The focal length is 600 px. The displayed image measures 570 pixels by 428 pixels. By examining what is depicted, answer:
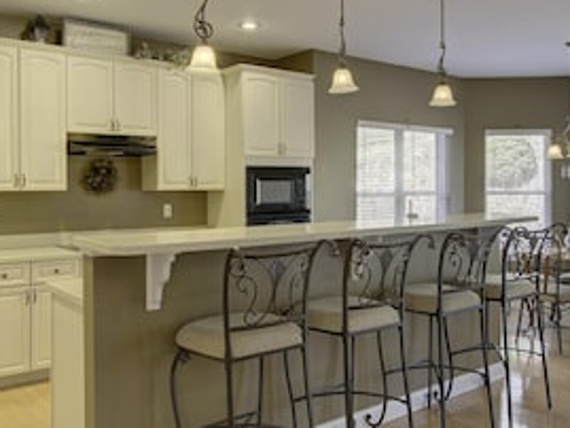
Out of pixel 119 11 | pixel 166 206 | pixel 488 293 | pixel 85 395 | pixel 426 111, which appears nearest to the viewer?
pixel 85 395

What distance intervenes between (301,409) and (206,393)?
0.62m

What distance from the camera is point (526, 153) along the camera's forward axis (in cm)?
739

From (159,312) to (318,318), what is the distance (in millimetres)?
738

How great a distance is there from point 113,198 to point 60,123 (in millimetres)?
876

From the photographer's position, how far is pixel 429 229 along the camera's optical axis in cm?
330

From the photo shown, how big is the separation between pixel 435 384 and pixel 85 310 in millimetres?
2380

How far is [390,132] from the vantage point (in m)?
6.79

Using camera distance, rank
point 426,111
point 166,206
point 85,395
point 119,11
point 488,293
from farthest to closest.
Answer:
point 426,111, point 166,206, point 119,11, point 488,293, point 85,395

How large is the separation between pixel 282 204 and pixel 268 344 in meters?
3.22

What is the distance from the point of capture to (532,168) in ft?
24.2

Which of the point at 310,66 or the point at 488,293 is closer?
the point at 488,293

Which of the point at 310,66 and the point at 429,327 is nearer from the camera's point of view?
the point at 429,327

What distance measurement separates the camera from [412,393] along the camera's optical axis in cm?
373

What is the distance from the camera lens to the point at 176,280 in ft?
8.76

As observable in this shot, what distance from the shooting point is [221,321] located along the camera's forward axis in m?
2.61

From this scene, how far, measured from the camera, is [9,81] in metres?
4.33

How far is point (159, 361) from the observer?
2632 mm

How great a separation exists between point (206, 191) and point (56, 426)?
308cm

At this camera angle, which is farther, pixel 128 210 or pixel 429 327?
pixel 128 210

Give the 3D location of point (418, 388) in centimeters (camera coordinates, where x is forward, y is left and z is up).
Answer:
(377, -83, -107)

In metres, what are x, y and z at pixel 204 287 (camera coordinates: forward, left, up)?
(2.75, 0.36, -0.33)

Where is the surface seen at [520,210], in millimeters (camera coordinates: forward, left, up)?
(7537, -2957, 51)
